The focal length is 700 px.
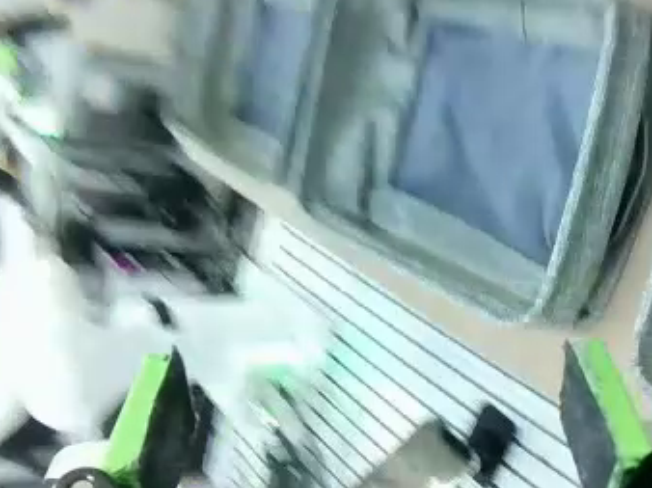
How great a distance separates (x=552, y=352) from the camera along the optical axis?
500mm

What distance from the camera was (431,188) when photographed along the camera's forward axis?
1.945ft

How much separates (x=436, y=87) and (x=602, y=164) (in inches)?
9.01

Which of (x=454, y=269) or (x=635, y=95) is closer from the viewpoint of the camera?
(x=635, y=95)

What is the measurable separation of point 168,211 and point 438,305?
7.067 ft

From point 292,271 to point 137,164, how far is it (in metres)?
1.633

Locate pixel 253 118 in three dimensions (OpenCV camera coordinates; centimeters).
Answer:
(-9.0, -15.4, 84.8)

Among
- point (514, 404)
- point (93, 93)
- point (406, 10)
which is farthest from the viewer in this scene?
point (93, 93)

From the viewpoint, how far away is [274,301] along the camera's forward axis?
1.021 meters

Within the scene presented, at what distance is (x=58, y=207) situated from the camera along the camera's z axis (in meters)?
2.366

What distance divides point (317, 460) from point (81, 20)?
190.3 centimetres

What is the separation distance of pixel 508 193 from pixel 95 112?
207.8cm

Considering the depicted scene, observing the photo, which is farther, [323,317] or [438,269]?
[323,317]

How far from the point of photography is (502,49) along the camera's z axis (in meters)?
0.536

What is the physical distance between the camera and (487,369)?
729 mm

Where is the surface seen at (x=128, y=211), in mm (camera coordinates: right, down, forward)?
(-754, -117, 2590)

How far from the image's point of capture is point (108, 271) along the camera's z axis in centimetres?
241.6

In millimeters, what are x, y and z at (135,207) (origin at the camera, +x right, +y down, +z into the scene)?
(-733, -134, 2623)

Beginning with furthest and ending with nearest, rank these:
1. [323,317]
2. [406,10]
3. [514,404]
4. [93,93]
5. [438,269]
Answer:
[93,93] → [323,317] → [514,404] → [406,10] → [438,269]

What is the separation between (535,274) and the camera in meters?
0.509

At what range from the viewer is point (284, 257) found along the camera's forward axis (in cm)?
102.8

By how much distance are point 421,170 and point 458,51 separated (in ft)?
0.356
